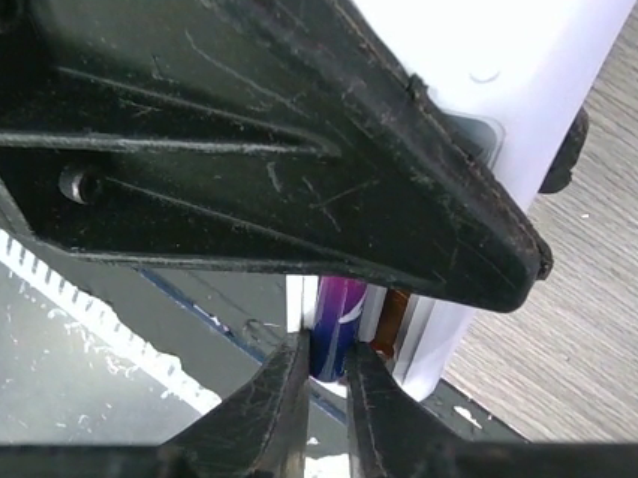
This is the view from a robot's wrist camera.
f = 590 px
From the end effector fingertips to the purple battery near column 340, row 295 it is 2.7 centimeters.
